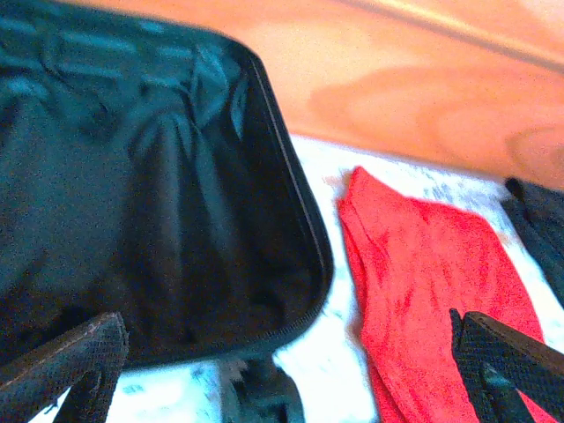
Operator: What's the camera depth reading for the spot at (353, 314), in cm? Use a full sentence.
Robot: From the viewpoint of this photo, the spot at (353, 314) is 33.1 centimetres away.
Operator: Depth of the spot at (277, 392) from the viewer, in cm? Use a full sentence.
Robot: The estimated depth of the spot at (277, 392) from the camera is 21.0 centimetres.
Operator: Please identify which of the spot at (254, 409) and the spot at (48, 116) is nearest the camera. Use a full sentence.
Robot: Between the spot at (254, 409) and the spot at (48, 116), the one closer to the camera is the spot at (254, 409).
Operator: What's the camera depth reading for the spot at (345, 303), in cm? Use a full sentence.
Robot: Along the camera's viewing axis, the spot at (345, 303) is 33.5 centimetres out.
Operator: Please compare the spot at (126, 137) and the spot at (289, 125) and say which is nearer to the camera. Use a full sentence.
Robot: When the spot at (126, 137) and the spot at (289, 125) are compared by distance to the camera, the closer is the spot at (126, 137).
